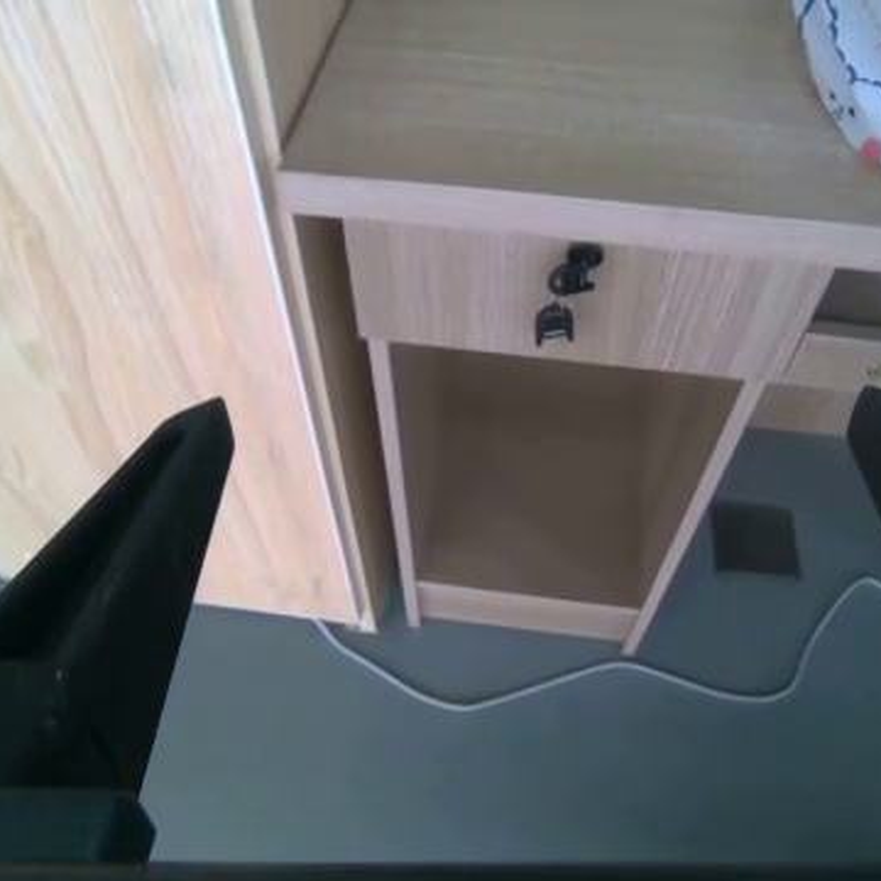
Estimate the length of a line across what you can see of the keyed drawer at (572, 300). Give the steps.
Real size ≈ 27.5 cm
Opposite edges: (353, 279), (806, 324)
Apparent size = √((806 − 353)² + (324 − 279)²) = 455 px
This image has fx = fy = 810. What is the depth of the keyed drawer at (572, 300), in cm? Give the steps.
Distance = focal length × real size ÷ apparent size = 810 × 27.5 ÷ 455 = 49.0 cm
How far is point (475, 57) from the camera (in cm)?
48.0
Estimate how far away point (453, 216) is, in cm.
42.7
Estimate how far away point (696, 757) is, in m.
0.92
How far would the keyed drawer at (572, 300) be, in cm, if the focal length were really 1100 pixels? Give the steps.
Distance = focal length × real size ÷ apparent size = 1100 × 27.5 ÷ 455 = 66.5 cm
